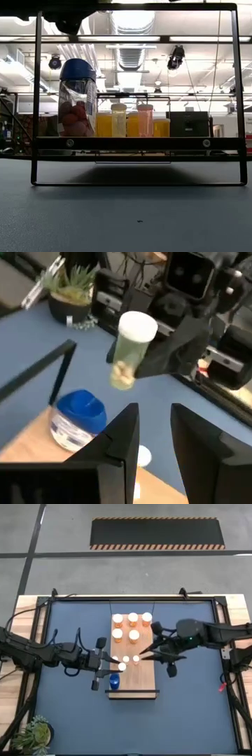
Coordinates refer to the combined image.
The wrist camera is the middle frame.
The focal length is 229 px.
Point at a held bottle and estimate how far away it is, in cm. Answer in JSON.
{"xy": [128, 349], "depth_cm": 16.2}
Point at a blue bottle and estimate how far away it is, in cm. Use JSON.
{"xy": [78, 418], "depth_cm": 26.7}
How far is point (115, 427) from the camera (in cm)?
7.9
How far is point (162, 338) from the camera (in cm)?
24.0
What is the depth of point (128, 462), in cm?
6.3
